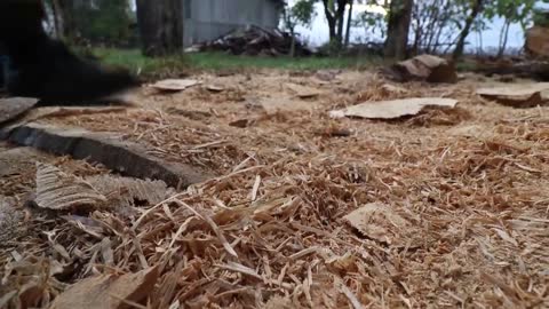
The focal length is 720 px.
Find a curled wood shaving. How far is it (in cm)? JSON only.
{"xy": [130, 190], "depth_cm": 68.3}
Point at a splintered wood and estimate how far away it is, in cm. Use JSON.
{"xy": [63, 190], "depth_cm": 67.1}
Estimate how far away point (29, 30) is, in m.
0.872
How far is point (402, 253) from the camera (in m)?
0.644
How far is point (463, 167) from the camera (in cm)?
74.2
